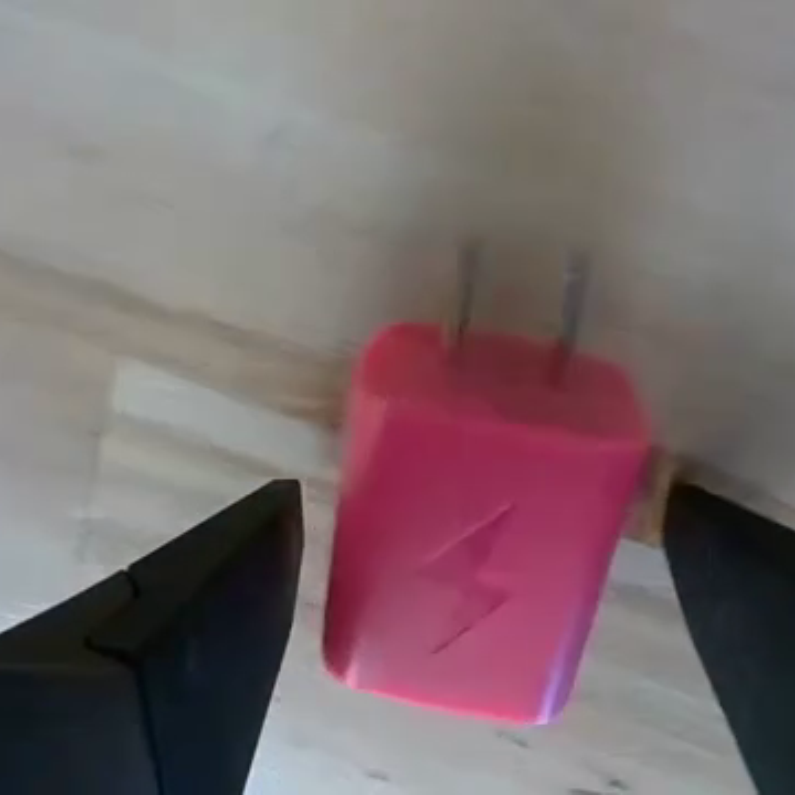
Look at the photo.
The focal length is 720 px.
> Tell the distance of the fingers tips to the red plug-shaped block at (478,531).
about 1.0 in
